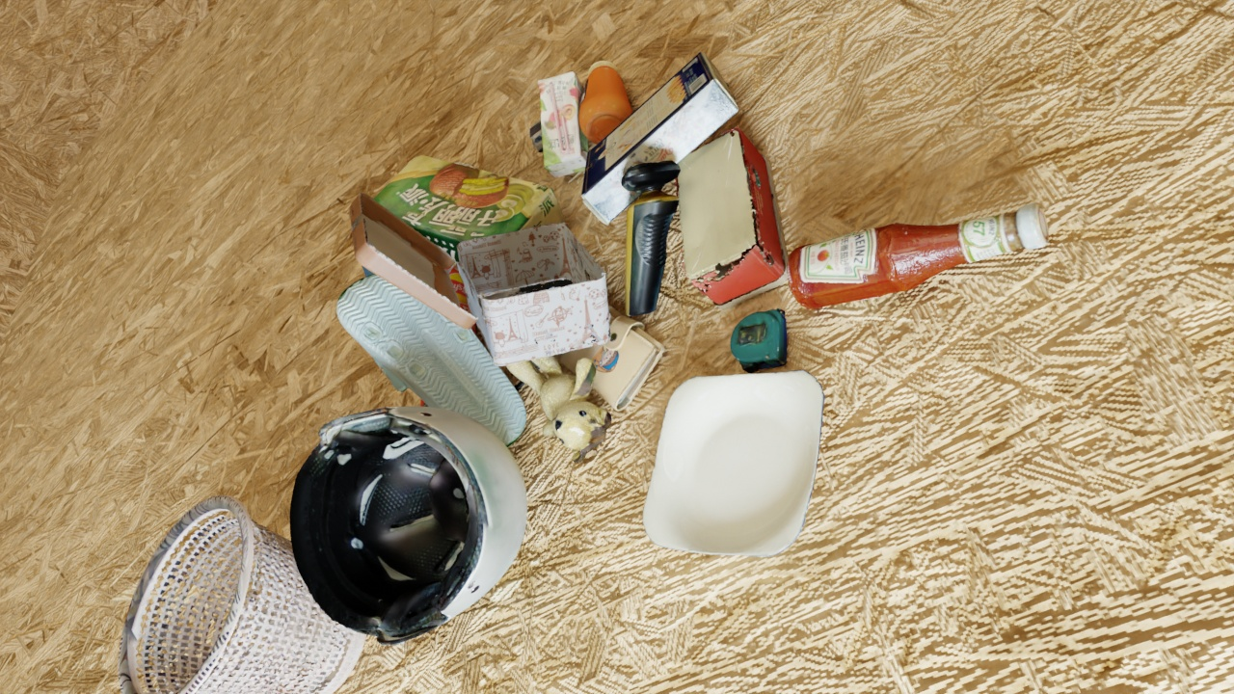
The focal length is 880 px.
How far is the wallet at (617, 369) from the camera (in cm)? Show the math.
Edges: (646, 331), (593, 389)
Real span ≈ 8.3 cm
Apparent span = sqrt((646 - 593)^2 + (389 - 331)^2) = 79 px
Depth = focal length * real span / apparent span = 880 * 8.3 / 79 = 92.5 cm
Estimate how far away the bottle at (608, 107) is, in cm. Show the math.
Edges: (601, 60), (601, 141)
Real span ≈ 10.2 cm
Apparent span = 141 - 60 = 81 px
Depth = focal length * real span / apparent span = 880 * 10.2 / 81 = 110.8 cm
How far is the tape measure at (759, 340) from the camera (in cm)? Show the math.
Edges: (757, 312), (756, 371)
Real span ≈ 5.5 cm
Apparent span = sqrt((757 - 756)^2 + (371 - 312)^2) = 59 px
Depth = focal length * real span / apparent span = 880 * 5.5 / 59 = 82.0 cm
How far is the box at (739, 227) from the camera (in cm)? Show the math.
Edges: (711, 140), (742, 298)
Real span ≈ 15.9 cm
Apparent span = sqrt((742 - 711)^2 + (298 - 140)^2) = 161 px
Depth = focal length * real span / apparent span = 880 * 15.9 / 161 = 86.9 cm
